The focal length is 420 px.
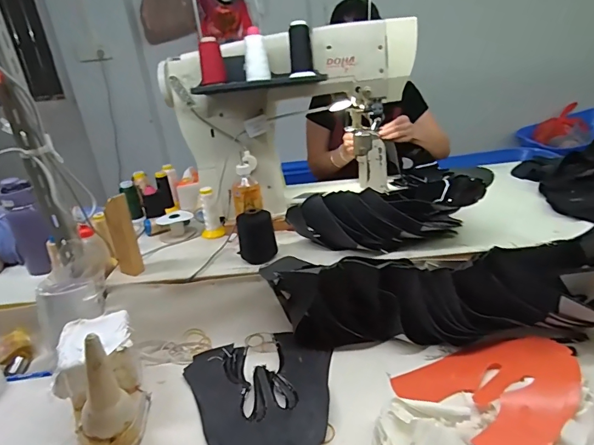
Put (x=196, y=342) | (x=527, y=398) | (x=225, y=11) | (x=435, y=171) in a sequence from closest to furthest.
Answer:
(x=527, y=398), (x=196, y=342), (x=435, y=171), (x=225, y=11)

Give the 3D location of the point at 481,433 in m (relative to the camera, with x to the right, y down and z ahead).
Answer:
(0.249, 0.284, 0.567)

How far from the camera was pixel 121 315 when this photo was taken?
28.49 inches

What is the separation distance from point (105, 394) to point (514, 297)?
660 mm

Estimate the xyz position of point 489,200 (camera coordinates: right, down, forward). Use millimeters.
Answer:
(475, -54, 1039)

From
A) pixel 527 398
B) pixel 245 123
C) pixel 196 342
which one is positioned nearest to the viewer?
pixel 527 398

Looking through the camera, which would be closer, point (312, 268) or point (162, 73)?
point (312, 268)

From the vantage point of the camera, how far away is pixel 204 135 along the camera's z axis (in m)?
1.041

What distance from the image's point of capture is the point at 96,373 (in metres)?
0.577

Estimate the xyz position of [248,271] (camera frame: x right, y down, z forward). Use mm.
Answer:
(-100, 101, 868)

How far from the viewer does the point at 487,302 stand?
72.5cm

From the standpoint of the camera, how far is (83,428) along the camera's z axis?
59.8 cm

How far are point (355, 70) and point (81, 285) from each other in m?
0.740

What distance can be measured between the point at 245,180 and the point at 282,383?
449mm

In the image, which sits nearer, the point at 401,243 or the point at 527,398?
the point at 527,398

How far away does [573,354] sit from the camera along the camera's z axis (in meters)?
0.681

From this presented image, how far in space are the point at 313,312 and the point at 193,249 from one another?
0.368m

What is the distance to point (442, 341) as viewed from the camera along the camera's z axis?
73.5 centimetres

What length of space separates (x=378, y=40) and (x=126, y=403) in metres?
0.882

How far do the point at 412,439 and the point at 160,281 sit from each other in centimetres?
56.2

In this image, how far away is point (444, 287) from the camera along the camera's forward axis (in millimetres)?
742

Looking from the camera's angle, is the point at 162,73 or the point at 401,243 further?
the point at 162,73

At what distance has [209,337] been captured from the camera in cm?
86.6
